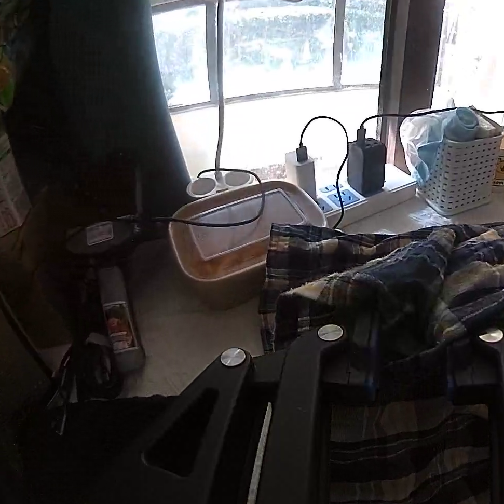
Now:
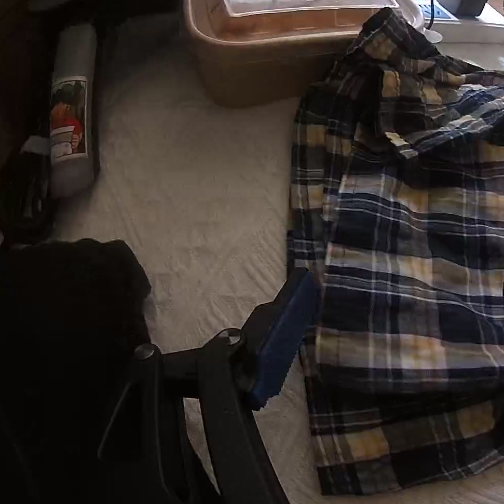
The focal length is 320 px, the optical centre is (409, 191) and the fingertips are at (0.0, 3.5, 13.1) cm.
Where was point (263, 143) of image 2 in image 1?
[244, 330]
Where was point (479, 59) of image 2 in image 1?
[391, 224]
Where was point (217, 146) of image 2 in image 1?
[217, 335]
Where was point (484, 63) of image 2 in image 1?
[394, 226]
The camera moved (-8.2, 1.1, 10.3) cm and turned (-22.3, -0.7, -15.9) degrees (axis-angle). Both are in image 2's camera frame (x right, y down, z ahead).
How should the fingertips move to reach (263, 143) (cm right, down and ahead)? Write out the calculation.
Match in image 1: (244, 330)
Lens distortion: too large to triangulate
Depth ≈ 17.5 cm
Right of the camera ≈ -8.7 cm
Down from the camera ≈ -2.9 cm
Offset = (right, down, depth) - fingertips = (-8.7, -2.9, 17.5) - (0.0, 3.5, 13.1) = (-8.7, -6.4, 4.4) cm
Would the fingertips close on that exact spot? no
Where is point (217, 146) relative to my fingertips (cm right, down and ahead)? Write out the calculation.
Match in image 1: (217, 335)
Lens distortion: too large to triangulate
Depth ≈ 16.3 cm
Right of the camera ≈ -11.3 cm
Down from the camera ≈ -2.7 cm
Offset = (right, down, depth) - fingertips = (-11.3, -2.7, 16.3) - (0.0, 3.5, 13.1) = (-11.3, -6.2, 3.2) cm
Would the fingertips close on that exact spot? no
